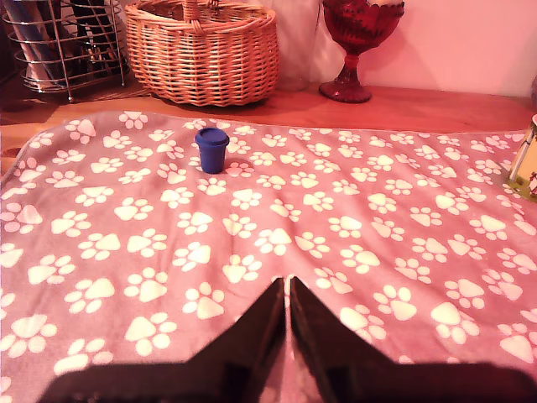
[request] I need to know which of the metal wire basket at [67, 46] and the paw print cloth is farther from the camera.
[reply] the metal wire basket
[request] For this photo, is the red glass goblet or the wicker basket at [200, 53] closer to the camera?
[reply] the wicker basket
